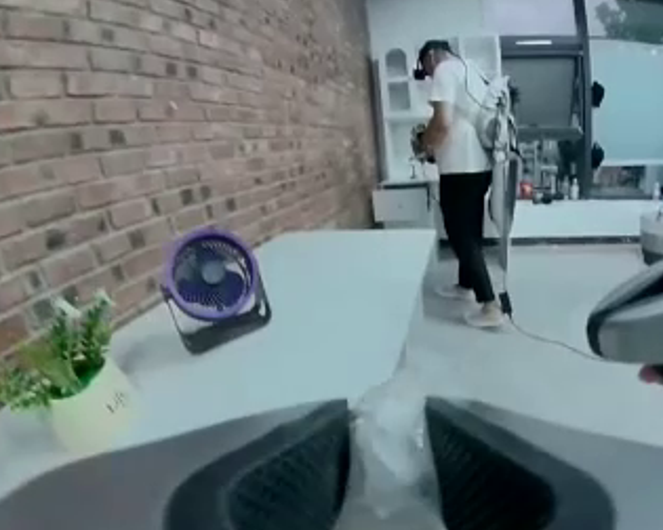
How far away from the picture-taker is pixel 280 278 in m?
0.82

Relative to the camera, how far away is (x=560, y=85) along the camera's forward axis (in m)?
2.31

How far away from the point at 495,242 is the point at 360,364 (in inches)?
110.79

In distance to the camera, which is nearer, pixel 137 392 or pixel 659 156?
pixel 137 392

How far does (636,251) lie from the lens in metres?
2.22

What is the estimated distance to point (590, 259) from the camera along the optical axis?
2.25 meters

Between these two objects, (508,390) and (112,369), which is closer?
(112,369)

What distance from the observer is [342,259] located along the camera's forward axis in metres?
0.90

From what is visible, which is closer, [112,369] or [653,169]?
[112,369]

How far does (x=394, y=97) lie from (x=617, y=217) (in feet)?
8.33

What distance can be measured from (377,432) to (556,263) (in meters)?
2.90

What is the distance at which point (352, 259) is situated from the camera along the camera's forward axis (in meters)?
0.89

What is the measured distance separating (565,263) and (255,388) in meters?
2.78

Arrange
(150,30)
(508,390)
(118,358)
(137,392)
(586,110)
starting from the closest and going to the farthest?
(137,392) → (118,358) → (150,30) → (508,390) → (586,110)

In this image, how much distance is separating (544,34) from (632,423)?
3.26m

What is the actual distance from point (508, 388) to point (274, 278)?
3.792 ft

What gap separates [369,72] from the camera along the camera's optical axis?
2467 mm

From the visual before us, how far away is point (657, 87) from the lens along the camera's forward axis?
1938 millimetres

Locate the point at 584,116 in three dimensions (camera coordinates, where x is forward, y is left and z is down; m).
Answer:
(2.281, -2.388, -1.439)

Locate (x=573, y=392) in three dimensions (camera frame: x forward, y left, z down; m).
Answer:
(1.113, -1.051, 0.587)

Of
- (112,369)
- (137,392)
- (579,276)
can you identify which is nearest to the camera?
(112,369)

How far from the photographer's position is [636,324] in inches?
4.14

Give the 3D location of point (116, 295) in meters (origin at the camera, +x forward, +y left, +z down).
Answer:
(0.661, 0.481, 0.070)
